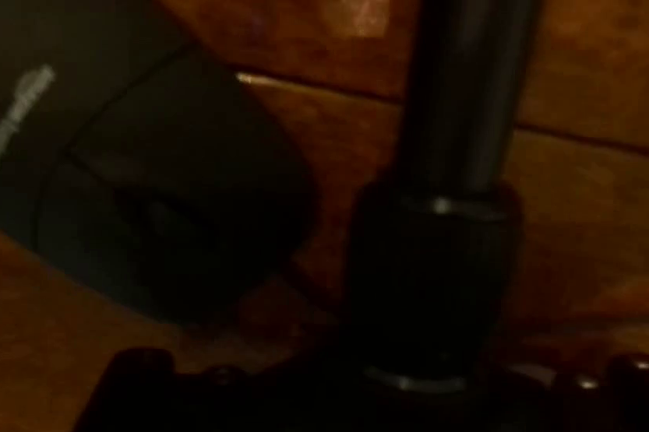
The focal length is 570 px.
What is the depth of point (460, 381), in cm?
11.8
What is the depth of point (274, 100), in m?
0.126
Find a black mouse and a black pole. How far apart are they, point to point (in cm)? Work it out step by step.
Black mouse: at (104, 142), depth: about 10.3 cm
Black pole: at (474, 32), depth: about 9.6 cm
Offset in the image plane: about 6.6 cm
Depth offset = 10.3 - 9.6 = 0.7 cm
Distance = sqrt(offset in the image plane^2 + depth offset^2) = sqrt(6.6^2 + 0.7^2) = 6.6 cm
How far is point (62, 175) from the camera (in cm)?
10.7
